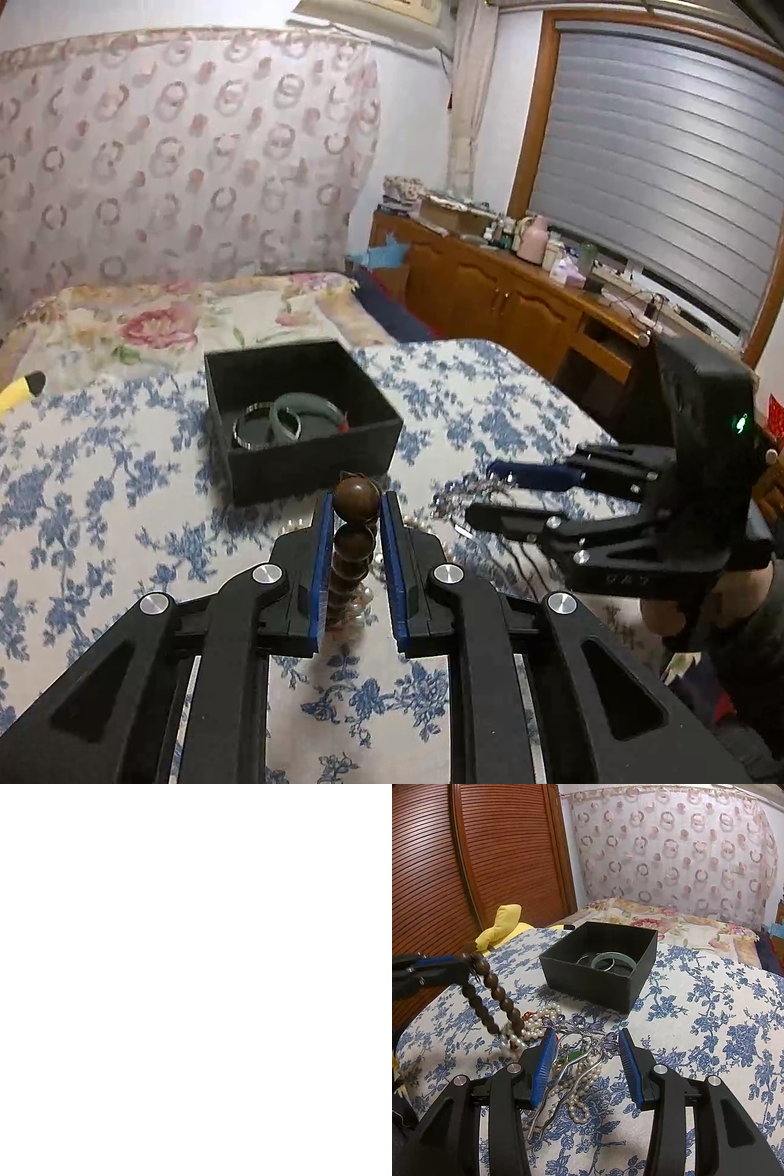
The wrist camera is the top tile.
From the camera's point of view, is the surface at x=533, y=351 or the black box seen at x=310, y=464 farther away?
surface at x=533, y=351
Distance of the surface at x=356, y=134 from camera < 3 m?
Yes
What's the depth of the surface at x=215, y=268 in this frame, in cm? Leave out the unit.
187.5
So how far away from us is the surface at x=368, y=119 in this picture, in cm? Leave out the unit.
179.4
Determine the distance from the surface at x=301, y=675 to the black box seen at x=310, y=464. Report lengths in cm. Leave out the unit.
14.0
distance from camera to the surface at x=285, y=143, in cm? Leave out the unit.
165.9
